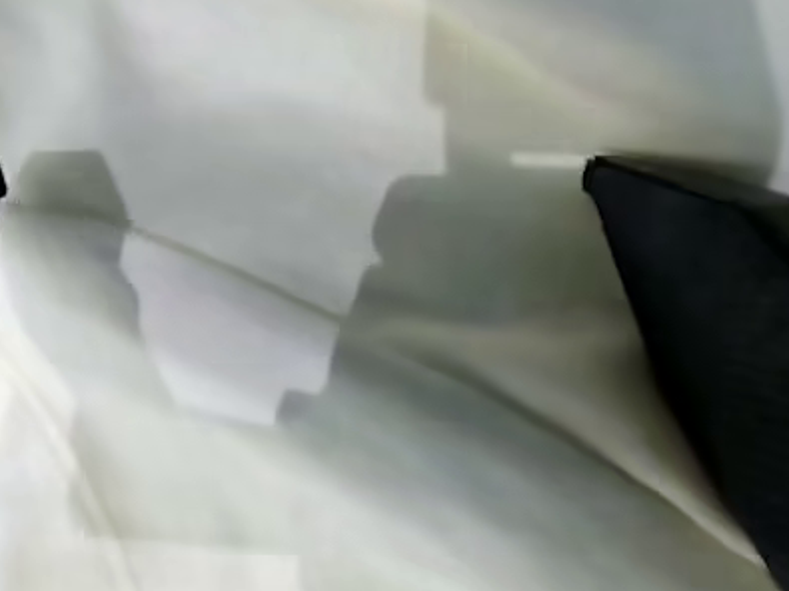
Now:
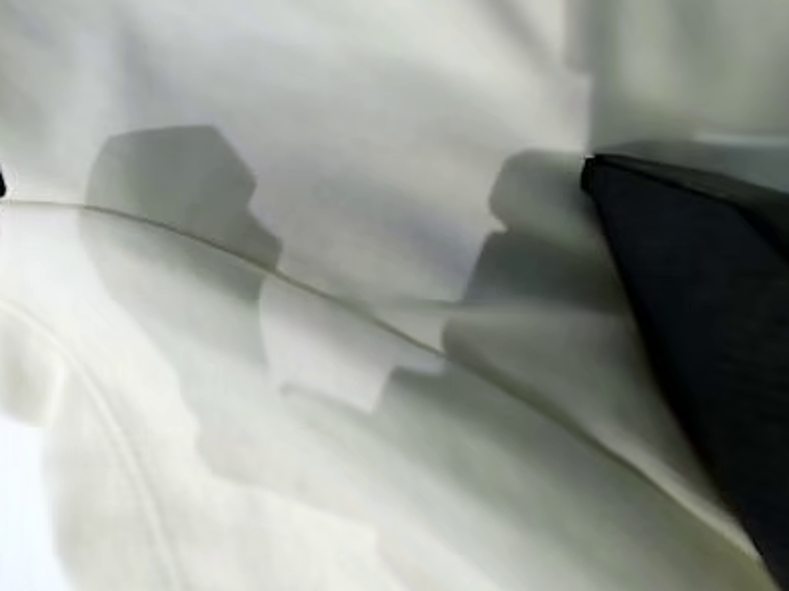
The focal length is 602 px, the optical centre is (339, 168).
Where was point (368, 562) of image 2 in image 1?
out of view
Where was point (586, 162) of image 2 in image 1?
on the gripper
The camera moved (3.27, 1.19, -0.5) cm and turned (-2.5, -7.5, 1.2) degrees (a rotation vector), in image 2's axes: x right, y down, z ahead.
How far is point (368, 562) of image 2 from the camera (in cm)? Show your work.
Same point in image 1: out of view, so can't triangulate
Depth by eye: about 9.3 cm
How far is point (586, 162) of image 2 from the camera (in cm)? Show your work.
Same point in image 1: it moves with the camera, so can't triangulate
Depth by eye: about 9.0 cm
